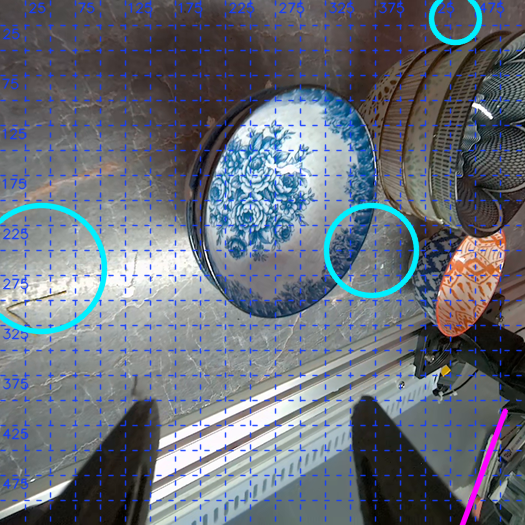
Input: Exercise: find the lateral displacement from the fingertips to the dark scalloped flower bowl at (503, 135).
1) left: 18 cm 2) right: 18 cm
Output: 2
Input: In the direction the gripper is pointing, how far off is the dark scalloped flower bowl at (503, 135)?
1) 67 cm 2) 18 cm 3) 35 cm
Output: 2
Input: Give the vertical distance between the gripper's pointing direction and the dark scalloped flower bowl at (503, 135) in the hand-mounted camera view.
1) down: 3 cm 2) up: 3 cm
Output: 2
